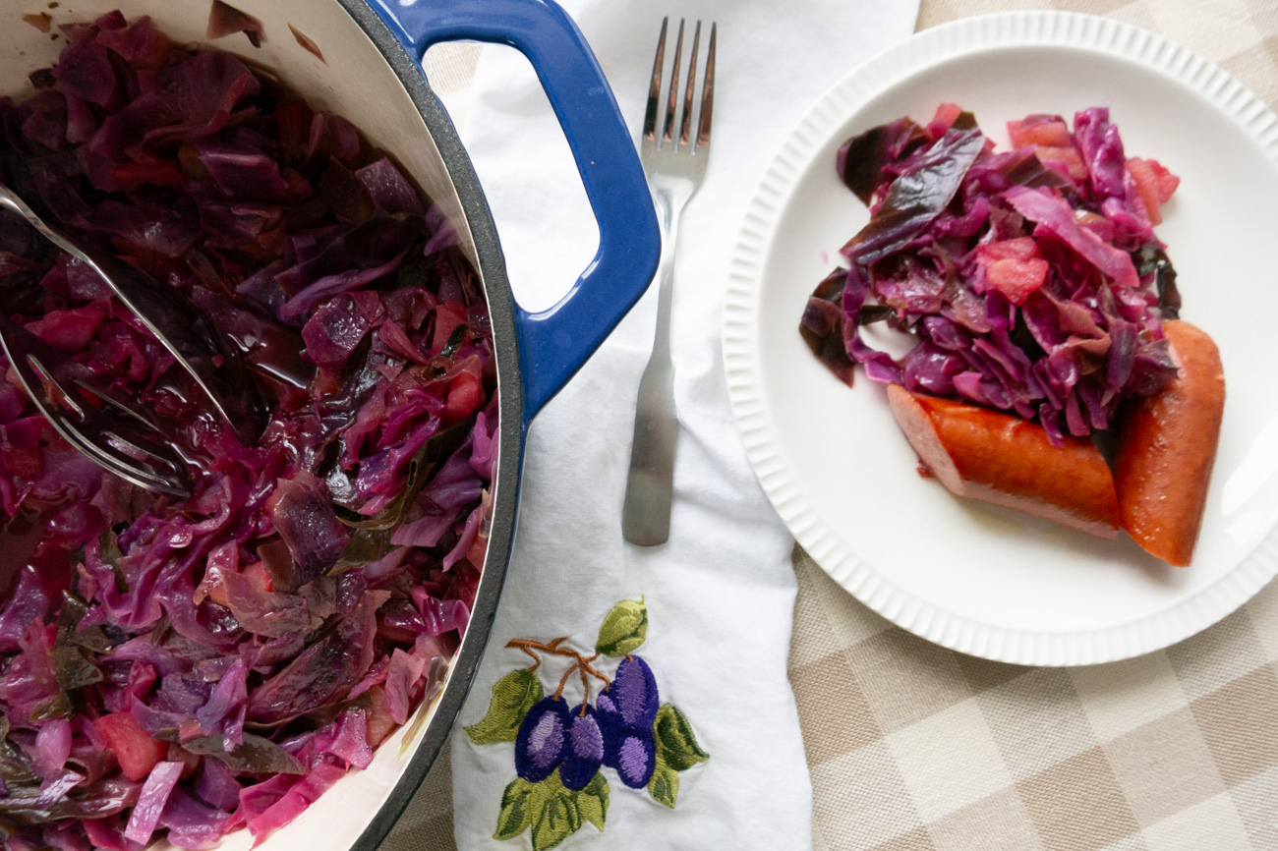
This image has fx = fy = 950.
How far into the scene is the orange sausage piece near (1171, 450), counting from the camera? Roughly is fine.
About 32 centimeters.
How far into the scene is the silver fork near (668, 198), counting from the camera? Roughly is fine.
About 35 centimeters.
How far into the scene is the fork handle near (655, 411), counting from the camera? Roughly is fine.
About 34 centimeters.
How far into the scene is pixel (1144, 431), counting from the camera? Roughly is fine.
About 33 centimeters.
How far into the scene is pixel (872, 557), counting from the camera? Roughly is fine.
About 34 centimeters.
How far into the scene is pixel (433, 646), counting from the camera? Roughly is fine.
About 28 centimeters.
